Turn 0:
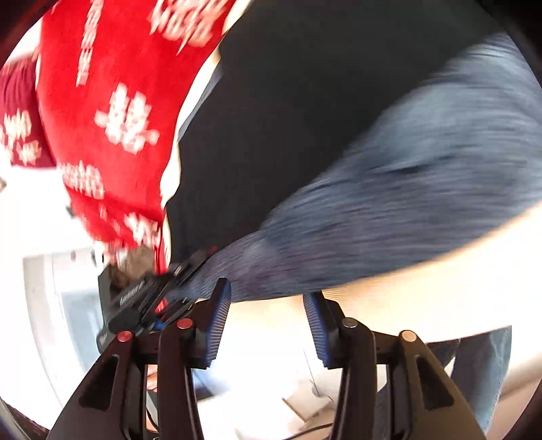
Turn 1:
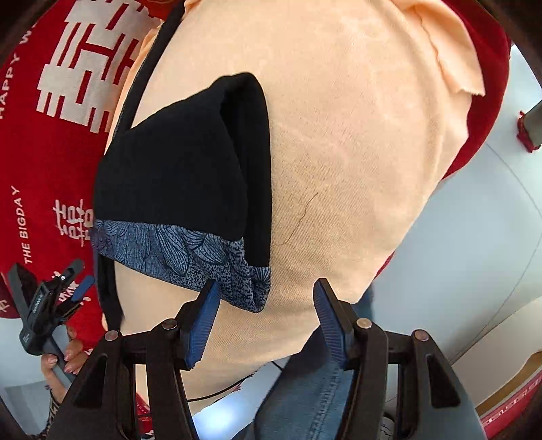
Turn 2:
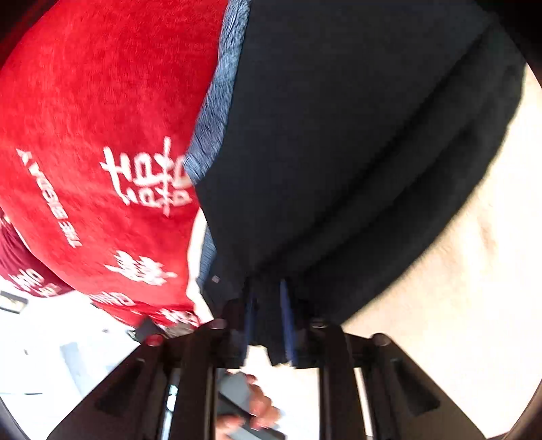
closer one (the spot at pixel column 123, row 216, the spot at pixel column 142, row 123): The spot at pixel column 142, row 123.
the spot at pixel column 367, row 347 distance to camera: 6.3 cm.
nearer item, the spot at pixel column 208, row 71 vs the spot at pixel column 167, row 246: The spot at pixel column 208, row 71.
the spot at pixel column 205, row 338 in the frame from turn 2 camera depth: 6.6 cm.
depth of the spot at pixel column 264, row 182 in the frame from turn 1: 13.3 cm.
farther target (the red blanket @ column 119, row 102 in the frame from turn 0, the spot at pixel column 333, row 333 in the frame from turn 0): The red blanket @ column 119, row 102 in the frame from turn 0.
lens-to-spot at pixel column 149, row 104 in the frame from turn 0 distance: 39.5 cm.
